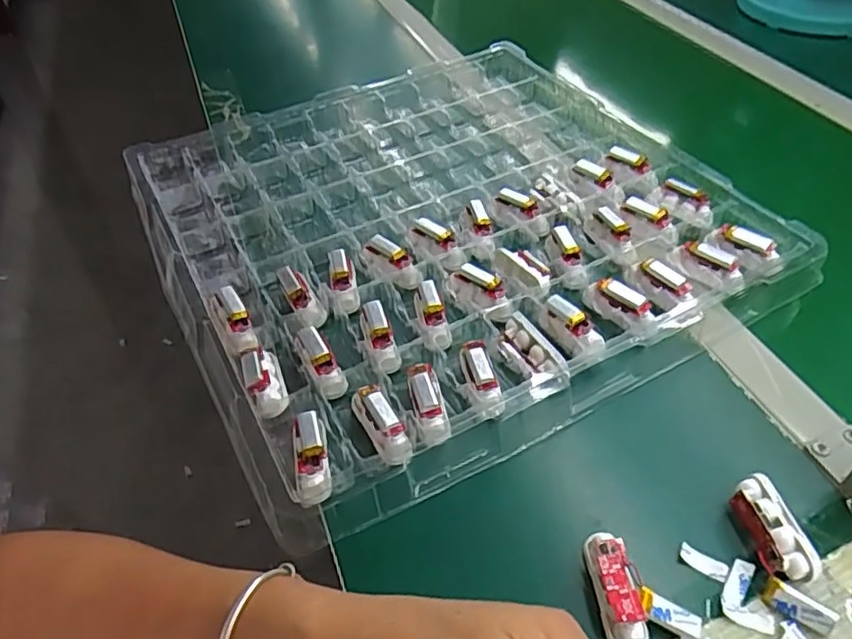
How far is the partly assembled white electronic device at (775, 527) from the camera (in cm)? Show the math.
Endpoints: (741, 480), (806, 581)
Physical size ≈ 6.9 cm
Size in the image = √((806 - 741)² + (581 - 480)²) = 120 px
Focal length ≈ 630 px
Distance from the camera = focal length × physical size / size in the image = 630 × 6.9 / 120 = 36.2 cm
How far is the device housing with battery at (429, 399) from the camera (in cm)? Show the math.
Endpoints: (415, 364), (438, 444)
Physical size ≈ 5.5 cm
Size in the image = √((438 - 415)² + (444 - 364)²) = 83 px
Distance from the camera = focal length × physical size / size in the image = 630 × 5.5 / 83 = 41.7 cm
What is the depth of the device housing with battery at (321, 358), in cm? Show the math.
Endpoints: (300, 329), (340, 398)
Physical size ≈ 5.7 cm
Size in the image = √((340 - 300)² + (398 - 329)²) = 80 px
Distance from the camera = focal length × physical size / size in the image = 630 × 5.7 / 80 = 44.9 cm
